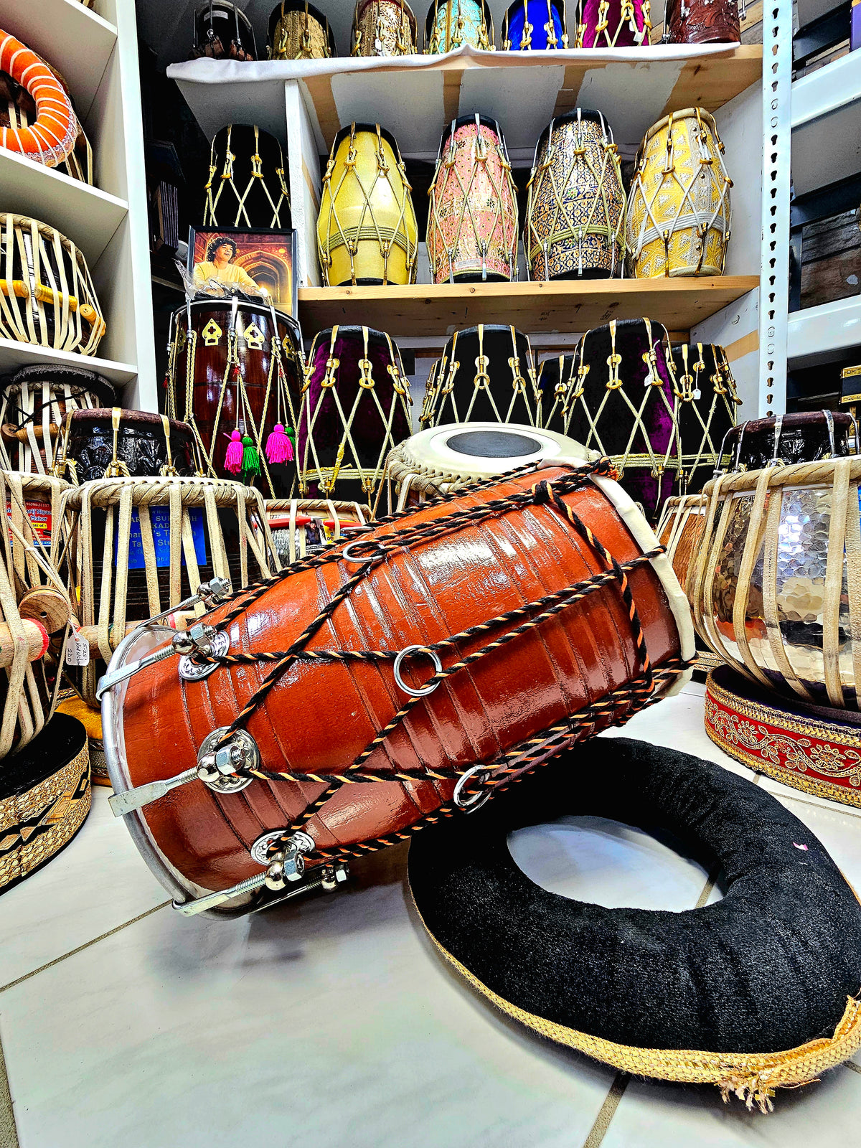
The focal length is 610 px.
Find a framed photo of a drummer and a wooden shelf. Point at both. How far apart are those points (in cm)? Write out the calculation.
Framed photo of a drummer: at (245, 263), depth: about 147.1 cm
Wooden shelf: at (522, 303), depth: about 158.3 cm
Gap across the image: about 68.7 cm
Depth gap = 158.3 - 147.1 = 11.2 cm
Total distance = sqrt(gap across the image^2 + depth gap^2) = sqrt(68.7^2 + 11.2^2) = 69.6 cm
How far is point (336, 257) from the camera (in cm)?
155.3
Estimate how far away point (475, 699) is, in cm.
57.8
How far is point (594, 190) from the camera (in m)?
1.512
